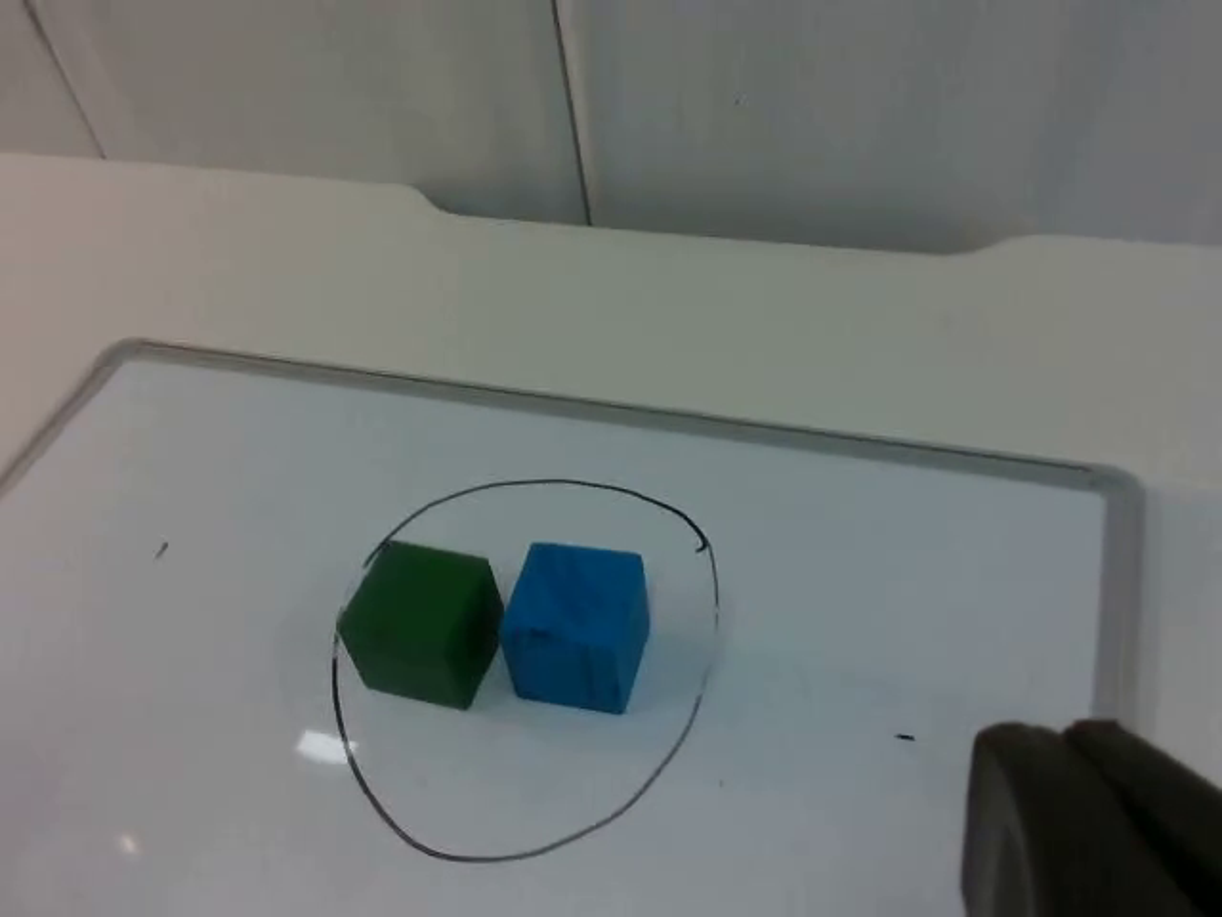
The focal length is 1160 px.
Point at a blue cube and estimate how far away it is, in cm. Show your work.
Position in the image: (575, 625)
Edges: (562, 704), (588, 548)
Apparent span = √((588 - 562)² + (704 - 548)²) = 158 px
True span ≈ 6.9 cm
Depth = focal length × true span / apparent span = 1160 × 6.9 / 158 = 50.7 cm
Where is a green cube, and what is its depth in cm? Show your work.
Position in the image: (422, 616)
Edges: (404, 696), (437, 549)
Apparent span = √((437 - 404)² + (696 - 549)²) = 151 px
True span ≈ 6.7 cm
Depth = focal length × true span / apparent span = 1160 × 6.7 / 151 = 51.5 cm
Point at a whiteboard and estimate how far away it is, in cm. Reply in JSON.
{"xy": [909, 597], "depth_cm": 52.8}
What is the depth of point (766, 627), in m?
0.525
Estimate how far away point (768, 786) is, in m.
0.471
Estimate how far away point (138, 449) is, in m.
0.658
